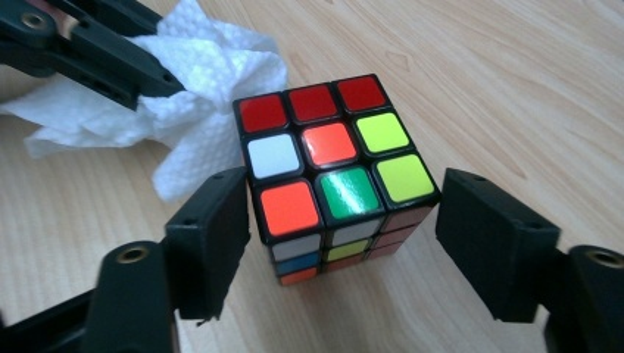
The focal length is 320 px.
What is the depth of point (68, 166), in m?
0.17
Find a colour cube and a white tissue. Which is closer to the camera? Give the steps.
Colour cube: at (345, 193), depth ≈ 8.2 cm
White tissue: at (220, 56), depth ≈ 10.6 cm
Comparison: 8.2 < 10.6
Closer: colour cube
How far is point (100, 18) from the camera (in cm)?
11.3
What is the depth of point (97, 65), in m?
0.10
